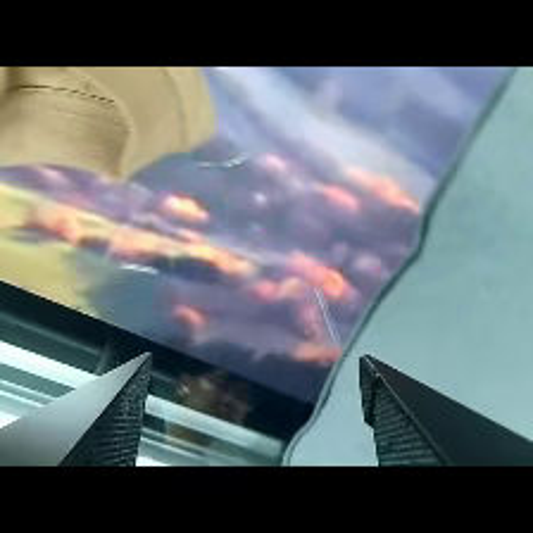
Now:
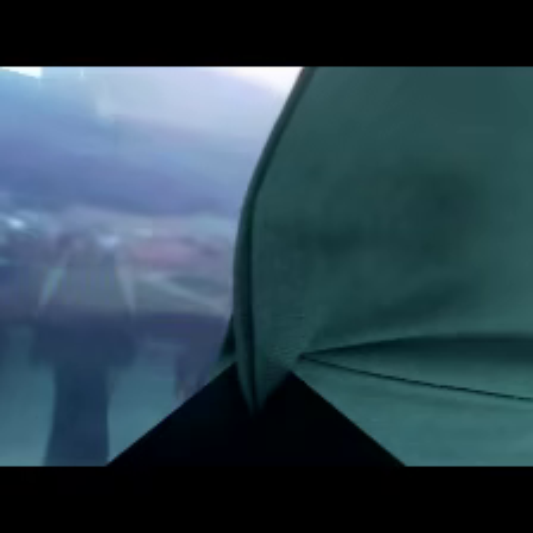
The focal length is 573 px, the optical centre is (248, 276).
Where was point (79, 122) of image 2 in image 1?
out of view
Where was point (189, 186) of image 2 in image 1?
out of view
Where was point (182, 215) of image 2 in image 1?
out of view
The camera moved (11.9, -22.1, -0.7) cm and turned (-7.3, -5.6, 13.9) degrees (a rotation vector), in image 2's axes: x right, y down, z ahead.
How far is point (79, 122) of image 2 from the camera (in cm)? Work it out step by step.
Match in image 1: out of view, so can't triangulate
Estimated depth ≈ 16.8 cm
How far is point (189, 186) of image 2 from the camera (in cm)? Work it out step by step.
Match in image 1: out of view, so can't triangulate
Estimated depth ≈ 18.6 cm
